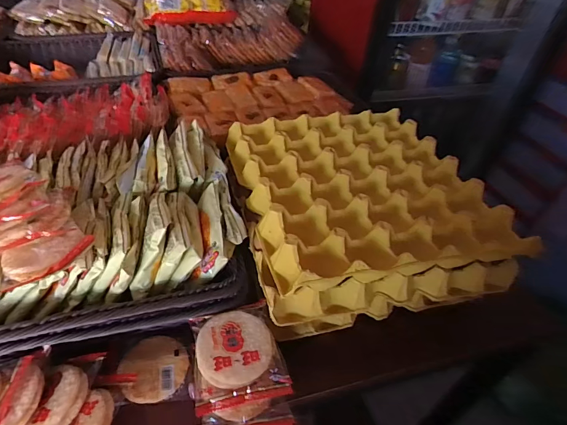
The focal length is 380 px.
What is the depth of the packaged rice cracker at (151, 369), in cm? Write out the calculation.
Edge pixels: (114, 371), (189, 371)
Actual size: about 8.1 cm
Size in the image = 189 - 114 = 75 px
Depth = focal length * actual size / size in the image = 380 * 8.1 / 75 = 41.0 cm
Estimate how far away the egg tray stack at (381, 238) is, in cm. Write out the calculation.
Edge pixels: (265, 300), (538, 238)
Actual size: about 38.5 cm
Size in the image = sqrt((538 - 265)^2 + (300 - 238)^2) = 280 px
Depth = focal length * actual size / size in the image = 380 * 38.5 / 280 = 52.2 cm
